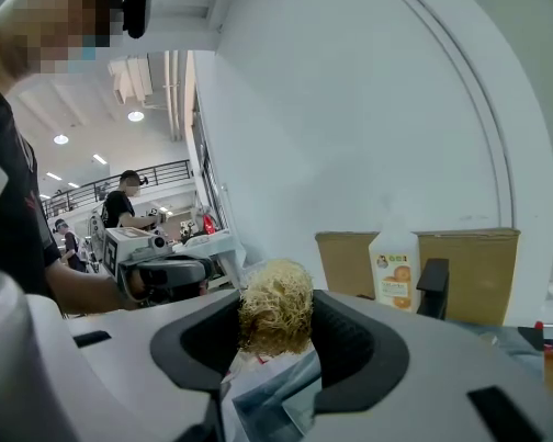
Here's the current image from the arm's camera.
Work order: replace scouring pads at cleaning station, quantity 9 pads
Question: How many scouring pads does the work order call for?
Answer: The work order calls for 9 pads.

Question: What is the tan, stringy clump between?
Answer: It is between the two black jaws of the gripper.

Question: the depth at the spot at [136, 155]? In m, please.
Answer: around 5.448 metres

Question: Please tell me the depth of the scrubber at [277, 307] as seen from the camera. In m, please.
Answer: around 0.079 metres

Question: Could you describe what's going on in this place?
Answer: A black gripper is holding a tan, fibrous clump above a light-coloured work surface in a bright, white-walled room. Someone in a dark shirt stands close by on the left, and other people in dark clothes are further back near a railing. Some cardboard and a white bottle sit by the wall.

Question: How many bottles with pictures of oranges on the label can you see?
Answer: There is one bottle with oranges on its label.

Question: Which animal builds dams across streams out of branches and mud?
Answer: The beaver

